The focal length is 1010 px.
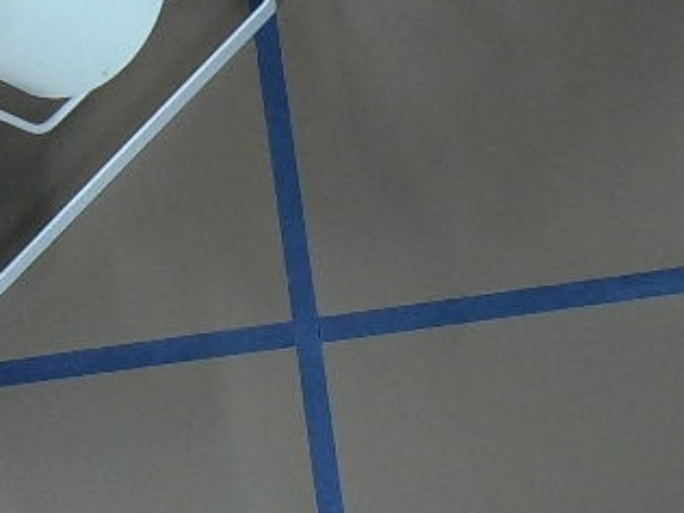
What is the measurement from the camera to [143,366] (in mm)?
390

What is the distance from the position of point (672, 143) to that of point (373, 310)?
13.0 centimetres

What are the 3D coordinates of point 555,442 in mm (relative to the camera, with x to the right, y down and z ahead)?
(81, 71, 378)

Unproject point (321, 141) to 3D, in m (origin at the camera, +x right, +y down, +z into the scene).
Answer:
(-0.008, -0.044, 0.392)

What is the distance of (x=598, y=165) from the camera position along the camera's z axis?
384 mm

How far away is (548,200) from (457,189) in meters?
0.035

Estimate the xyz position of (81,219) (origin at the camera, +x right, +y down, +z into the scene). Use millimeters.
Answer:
(-102, -14, 396)

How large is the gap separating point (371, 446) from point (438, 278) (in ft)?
0.228

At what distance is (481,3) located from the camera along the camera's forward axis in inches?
15.43

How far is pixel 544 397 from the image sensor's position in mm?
379

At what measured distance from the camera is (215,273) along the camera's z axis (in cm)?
39.1

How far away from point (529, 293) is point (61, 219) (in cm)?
18.1

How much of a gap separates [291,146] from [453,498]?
14.9 cm

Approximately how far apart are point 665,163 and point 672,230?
0.084 feet

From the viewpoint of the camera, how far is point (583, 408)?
37.8cm

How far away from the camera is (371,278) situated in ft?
1.269

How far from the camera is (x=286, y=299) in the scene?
0.388 metres

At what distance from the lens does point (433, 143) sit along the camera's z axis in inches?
15.32
